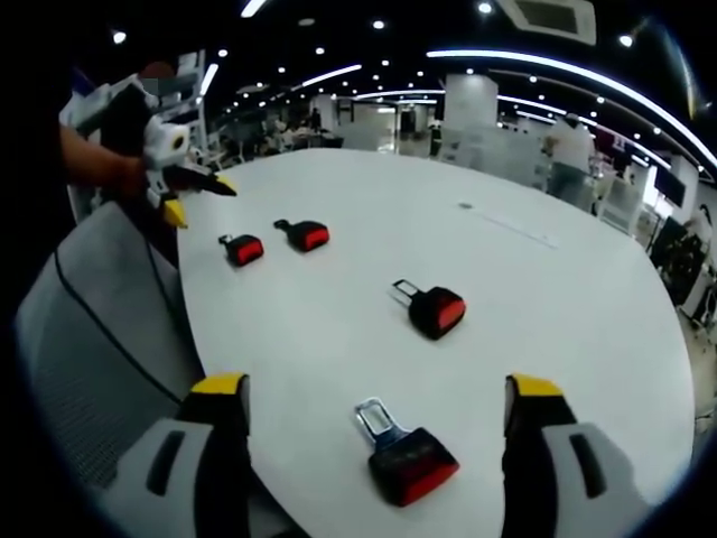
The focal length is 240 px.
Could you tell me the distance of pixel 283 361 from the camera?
0.209 meters

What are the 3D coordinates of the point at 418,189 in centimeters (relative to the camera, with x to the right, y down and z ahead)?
(15.6, -25.0, 66.5)

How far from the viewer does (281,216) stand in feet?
1.654

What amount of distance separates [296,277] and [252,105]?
6493mm

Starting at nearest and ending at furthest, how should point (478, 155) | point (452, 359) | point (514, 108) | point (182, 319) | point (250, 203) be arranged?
point (452, 359) → point (182, 319) → point (250, 203) → point (478, 155) → point (514, 108)

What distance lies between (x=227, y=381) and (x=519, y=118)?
6569mm

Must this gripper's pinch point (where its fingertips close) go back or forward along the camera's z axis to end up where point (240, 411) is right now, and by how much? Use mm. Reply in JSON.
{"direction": "back", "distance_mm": 47}

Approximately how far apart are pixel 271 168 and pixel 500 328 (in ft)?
3.970

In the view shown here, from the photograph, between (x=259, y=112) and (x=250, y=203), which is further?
(x=259, y=112)

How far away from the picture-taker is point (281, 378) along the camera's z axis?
0.193 metres

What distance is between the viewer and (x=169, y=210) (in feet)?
0.733

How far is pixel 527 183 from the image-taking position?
3.772 ft

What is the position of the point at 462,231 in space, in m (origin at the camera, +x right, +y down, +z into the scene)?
(0.191, -0.084, 0.437)

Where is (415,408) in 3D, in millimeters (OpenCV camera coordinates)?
(41, 113, 172)

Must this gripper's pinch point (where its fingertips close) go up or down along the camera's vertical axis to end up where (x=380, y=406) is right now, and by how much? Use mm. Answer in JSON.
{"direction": "down", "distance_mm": 49}

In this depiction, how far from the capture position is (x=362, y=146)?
5015 mm

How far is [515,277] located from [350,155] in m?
1.224

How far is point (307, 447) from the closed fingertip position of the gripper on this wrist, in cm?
9.0

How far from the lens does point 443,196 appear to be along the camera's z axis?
0.620 m

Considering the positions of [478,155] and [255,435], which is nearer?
[255,435]

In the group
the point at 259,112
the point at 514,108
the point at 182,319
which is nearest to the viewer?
the point at 182,319

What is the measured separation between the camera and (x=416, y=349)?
22.2 cm

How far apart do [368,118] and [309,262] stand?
625.1cm

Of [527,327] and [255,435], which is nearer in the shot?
[255,435]

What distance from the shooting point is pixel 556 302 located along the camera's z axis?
0.879 feet

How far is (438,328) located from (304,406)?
0.475 ft

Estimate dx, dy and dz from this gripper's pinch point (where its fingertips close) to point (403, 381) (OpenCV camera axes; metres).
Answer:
(0.030, 0.035, 0.068)
